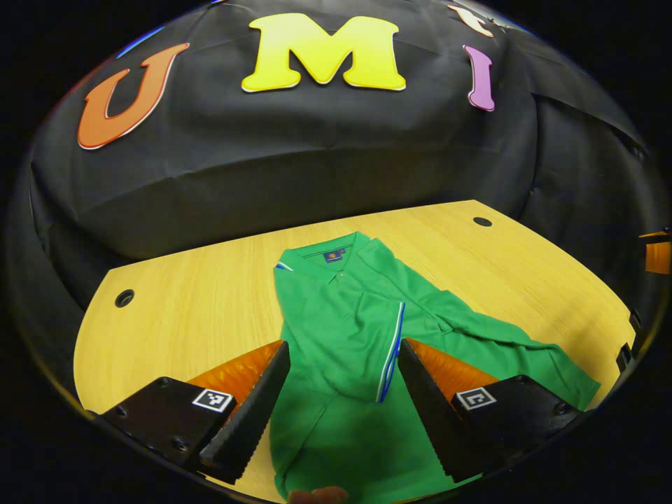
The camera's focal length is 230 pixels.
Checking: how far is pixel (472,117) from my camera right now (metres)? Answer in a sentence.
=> Measured from the camera, pixel (472,117) is 0.403 metres away.
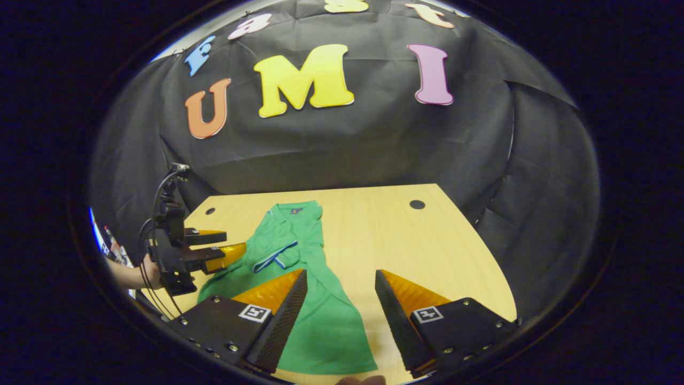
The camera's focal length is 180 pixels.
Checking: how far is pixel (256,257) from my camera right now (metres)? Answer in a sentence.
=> Measured from the camera, pixel (256,257) is 0.374 metres away.
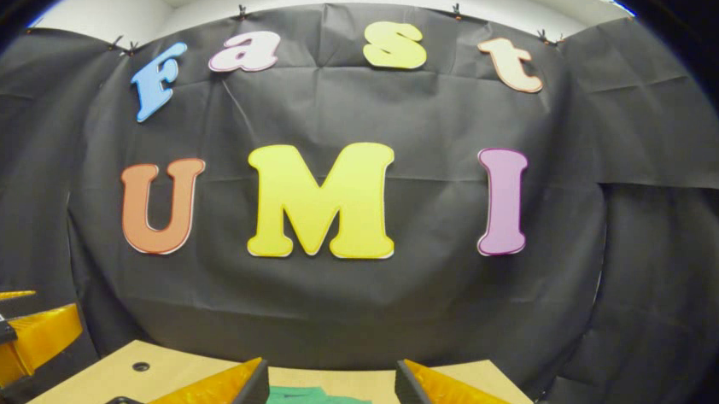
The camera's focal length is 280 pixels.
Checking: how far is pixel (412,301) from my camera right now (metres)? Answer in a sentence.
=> Measured from the camera, pixel (412,301) is 0.619 metres away.
